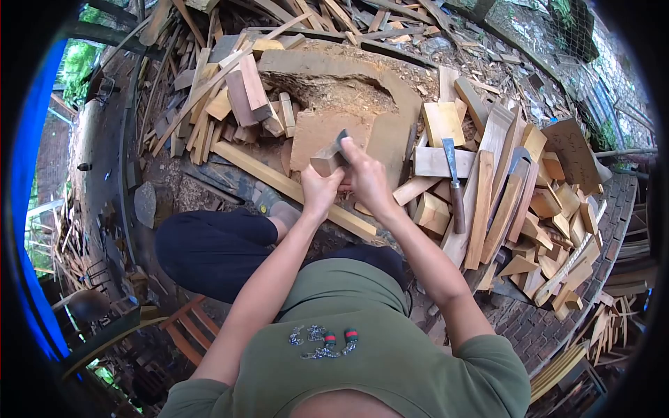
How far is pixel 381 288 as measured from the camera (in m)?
0.369

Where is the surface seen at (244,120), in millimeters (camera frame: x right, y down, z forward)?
(-241, -235, 489)

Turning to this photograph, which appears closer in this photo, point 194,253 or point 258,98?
point 194,253

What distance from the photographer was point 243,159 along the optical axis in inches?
24.06

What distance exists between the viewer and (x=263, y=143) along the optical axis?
65.4cm

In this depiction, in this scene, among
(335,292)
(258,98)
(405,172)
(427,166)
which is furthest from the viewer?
(405,172)

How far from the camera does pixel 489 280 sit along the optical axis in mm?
617

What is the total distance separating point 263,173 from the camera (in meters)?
0.614

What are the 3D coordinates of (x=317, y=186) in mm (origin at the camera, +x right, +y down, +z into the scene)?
(-34, -41, 375)

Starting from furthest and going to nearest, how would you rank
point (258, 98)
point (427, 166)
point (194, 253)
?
point (427, 166) → point (258, 98) → point (194, 253)

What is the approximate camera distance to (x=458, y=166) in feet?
1.695

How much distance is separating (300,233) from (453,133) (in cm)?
52.1

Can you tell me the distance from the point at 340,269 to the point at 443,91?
0.627m

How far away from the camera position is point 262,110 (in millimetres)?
476

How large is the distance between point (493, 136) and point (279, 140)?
2.179 ft

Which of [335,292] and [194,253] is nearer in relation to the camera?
[194,253]

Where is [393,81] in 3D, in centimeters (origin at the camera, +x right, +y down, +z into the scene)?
(14.6, -33.0, 46.6)

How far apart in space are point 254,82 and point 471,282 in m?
0.909

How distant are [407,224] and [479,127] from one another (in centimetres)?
48.6

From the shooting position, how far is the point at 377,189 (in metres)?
0.349

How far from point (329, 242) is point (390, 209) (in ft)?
3.326

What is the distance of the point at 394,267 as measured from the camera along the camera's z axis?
473 mm
